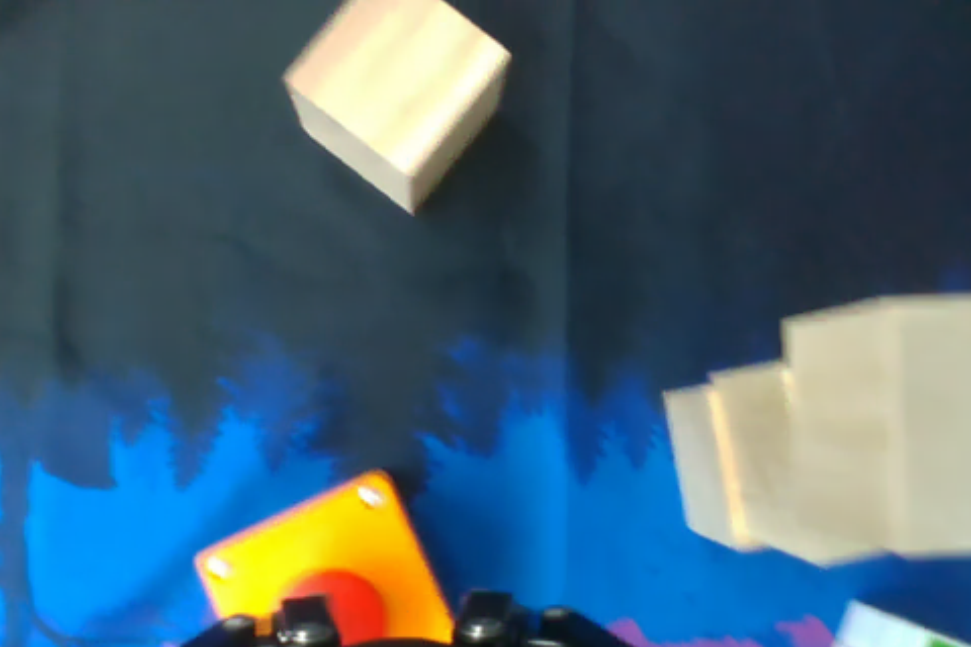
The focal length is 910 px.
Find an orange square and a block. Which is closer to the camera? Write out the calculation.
Orange square: pixel (346, 532), depth ≈ 32.4 cm
Block: pixel (921, 371), depth ≈ 21.2 cm
Depths: 21.2 < 32.4
Closer to the camera: block
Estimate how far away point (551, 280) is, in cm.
39.4
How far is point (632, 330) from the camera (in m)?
0.392
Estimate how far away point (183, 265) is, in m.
0.395
